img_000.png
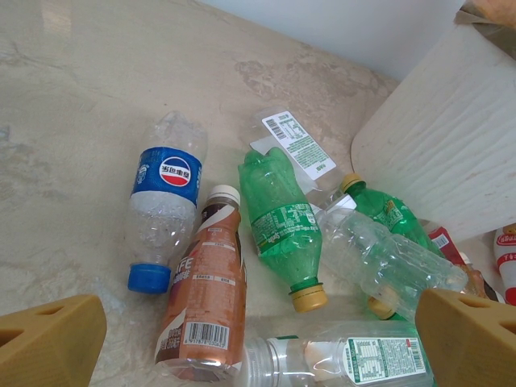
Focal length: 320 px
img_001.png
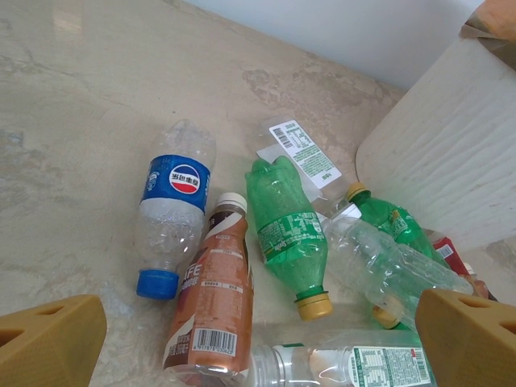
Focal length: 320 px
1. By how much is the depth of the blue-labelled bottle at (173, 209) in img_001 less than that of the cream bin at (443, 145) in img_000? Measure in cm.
8.2 centimeters
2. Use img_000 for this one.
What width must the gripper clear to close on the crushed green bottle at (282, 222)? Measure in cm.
About 6.3 centimeters
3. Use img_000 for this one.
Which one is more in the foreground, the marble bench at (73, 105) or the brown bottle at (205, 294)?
The brown bottle
